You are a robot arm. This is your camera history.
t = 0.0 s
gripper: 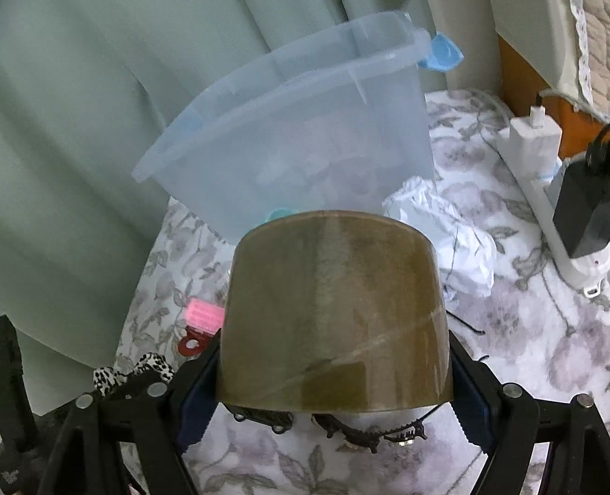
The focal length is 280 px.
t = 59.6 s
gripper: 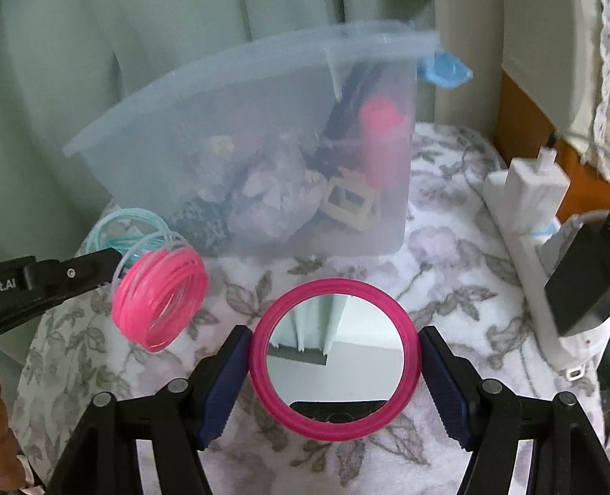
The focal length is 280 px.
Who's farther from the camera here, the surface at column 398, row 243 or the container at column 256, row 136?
the surface at column 398, row 243
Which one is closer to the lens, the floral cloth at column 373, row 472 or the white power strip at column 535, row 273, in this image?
the floral cloth
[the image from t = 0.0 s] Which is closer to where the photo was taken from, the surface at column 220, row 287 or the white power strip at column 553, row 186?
the white power strip at column 553, row 186
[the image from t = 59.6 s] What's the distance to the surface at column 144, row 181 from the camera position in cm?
around 20 cm
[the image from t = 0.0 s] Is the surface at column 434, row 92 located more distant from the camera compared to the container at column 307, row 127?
yes
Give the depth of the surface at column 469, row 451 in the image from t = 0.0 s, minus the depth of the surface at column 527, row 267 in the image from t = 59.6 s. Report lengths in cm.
-3 cm
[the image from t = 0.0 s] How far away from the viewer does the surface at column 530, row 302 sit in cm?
around 16 cm
